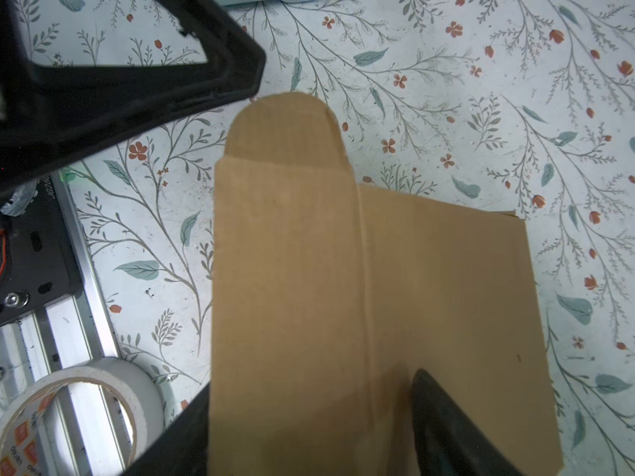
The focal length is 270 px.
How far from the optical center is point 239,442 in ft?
0.221

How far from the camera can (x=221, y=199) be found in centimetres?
7.8

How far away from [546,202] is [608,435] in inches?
7.08

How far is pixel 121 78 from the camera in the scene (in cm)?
7.4

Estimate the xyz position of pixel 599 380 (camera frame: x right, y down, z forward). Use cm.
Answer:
(23.1, 10.9, 21.2)

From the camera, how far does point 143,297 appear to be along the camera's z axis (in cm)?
21.5

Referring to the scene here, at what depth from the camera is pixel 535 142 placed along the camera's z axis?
240mm

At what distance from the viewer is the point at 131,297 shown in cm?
21.5

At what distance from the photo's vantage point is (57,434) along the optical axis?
7.90 inches

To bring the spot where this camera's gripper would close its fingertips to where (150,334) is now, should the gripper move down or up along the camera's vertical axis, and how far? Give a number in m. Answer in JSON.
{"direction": "down", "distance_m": 0.020}

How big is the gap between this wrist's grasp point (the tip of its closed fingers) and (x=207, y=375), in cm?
15.0

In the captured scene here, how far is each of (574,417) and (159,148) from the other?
0.398 meters

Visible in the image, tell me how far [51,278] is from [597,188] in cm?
46.3

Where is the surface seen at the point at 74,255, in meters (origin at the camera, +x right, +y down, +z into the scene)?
(-0.192, 0.013, 0.218)

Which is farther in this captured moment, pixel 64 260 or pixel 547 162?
pixel 547 162

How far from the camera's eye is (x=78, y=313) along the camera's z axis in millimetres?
213

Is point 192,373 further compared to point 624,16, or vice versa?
point 624,16

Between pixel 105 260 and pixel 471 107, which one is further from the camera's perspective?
pixel 471 107

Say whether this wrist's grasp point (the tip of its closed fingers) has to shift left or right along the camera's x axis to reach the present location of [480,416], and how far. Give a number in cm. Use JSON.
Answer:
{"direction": "right", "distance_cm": 6.8}

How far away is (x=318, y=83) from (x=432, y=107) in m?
0.107

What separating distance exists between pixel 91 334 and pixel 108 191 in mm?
106

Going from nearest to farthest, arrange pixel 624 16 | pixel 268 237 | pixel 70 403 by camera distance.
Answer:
pixel 268 237 < pixel 70 403 < pixel 624 16

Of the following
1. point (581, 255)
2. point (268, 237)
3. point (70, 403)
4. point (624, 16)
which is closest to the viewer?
point (268, 237)

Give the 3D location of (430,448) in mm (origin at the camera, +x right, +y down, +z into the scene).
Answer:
(35, 60, 82)

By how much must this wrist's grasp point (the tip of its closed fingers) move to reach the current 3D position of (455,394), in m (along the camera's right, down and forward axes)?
(0.053, 0.011, 0.013)

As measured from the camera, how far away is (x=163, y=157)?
0.758 ft

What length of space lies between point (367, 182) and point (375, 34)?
140mm
